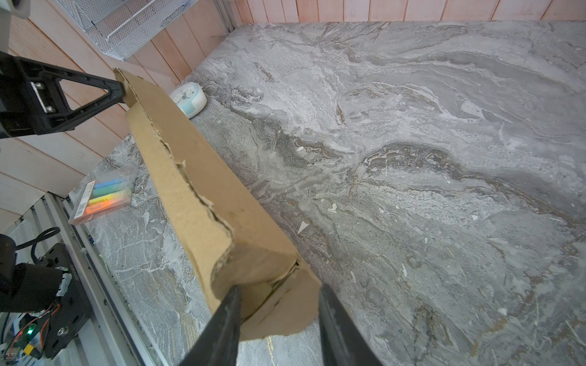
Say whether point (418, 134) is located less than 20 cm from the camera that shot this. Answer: Nope
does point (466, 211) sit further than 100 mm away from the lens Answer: Yep
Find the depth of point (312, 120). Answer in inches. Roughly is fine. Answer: About 15 in
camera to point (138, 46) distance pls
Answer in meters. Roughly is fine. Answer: About 0.48 m
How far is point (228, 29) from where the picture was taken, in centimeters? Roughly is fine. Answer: About 75 cm
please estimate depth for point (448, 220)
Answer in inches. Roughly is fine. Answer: About 9 in
